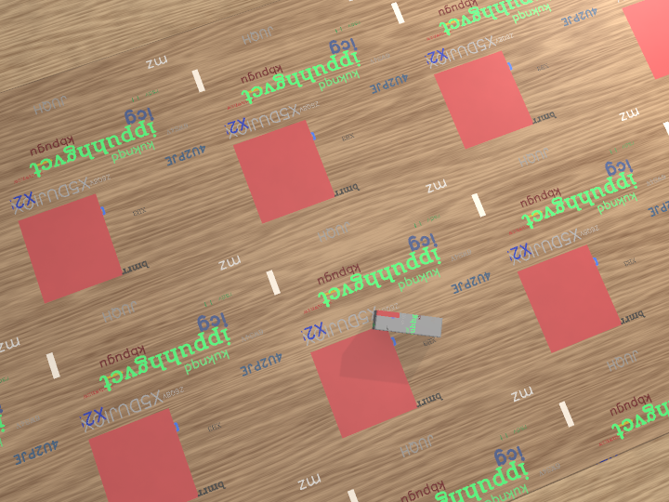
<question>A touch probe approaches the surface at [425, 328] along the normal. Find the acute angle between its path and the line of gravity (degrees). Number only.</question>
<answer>0</answer>
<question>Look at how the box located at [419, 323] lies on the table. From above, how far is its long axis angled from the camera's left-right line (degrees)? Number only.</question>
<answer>7</answer>
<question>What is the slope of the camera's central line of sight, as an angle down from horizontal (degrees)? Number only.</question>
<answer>82</answer>
